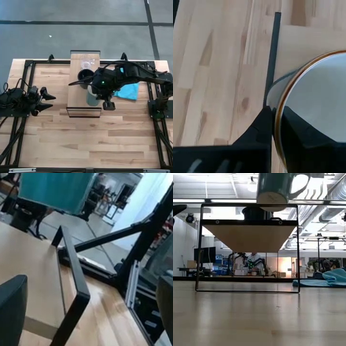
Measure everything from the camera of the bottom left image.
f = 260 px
| nearer the camera, pixel (x=153, y=190) or pixel (x=131, y=325) | Pixel (x=131, y=325) |
| pixel (x=170, y=281) z-depth | 10.2cm |
| depth order pixel (x=119, y=198) vs pixel (x=6, y=307) - farther | Pixel (x=119, y=198) |
